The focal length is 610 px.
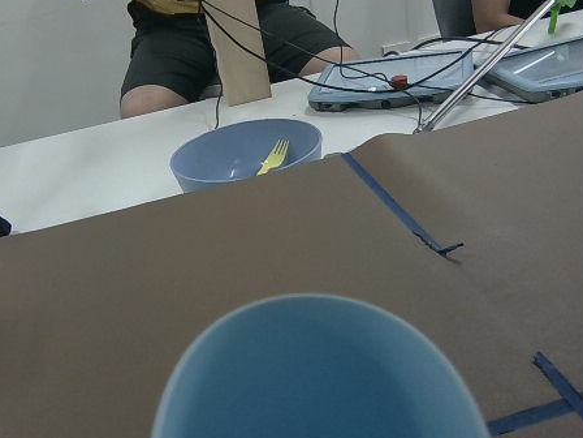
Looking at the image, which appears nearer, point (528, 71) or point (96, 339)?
point (96, 339)

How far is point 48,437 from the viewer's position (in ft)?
1.245

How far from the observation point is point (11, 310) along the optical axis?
509mm

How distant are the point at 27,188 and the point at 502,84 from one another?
83.2cm

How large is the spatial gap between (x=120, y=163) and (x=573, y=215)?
2.507 feet

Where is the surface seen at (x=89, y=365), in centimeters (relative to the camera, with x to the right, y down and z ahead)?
(-14.6, 10.5, 43.4)

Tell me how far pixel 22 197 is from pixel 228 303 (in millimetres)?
650

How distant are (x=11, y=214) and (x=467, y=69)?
813 mm

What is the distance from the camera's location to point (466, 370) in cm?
37.6

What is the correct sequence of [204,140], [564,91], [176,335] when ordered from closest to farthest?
[176,335]
[204,140]
[564,91]

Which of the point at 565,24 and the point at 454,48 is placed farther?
the point at 565,24

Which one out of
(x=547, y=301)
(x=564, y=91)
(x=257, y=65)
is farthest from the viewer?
(x=257, y=65)

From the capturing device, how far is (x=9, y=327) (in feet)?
1.603

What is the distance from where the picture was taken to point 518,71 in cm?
107.2

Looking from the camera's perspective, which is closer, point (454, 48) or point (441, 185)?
point (441, 185)

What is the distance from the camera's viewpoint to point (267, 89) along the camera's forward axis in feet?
4.035

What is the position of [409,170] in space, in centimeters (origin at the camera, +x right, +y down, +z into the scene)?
(12.0, -5.0, 62.3)

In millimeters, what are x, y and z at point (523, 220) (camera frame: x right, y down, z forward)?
(193, 1, 511)

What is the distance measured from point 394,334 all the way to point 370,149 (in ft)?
1.624

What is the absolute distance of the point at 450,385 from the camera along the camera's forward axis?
0.184m

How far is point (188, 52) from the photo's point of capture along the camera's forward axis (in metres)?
1.438

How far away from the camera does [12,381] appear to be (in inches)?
16.94

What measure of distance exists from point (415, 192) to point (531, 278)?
6.41 inches
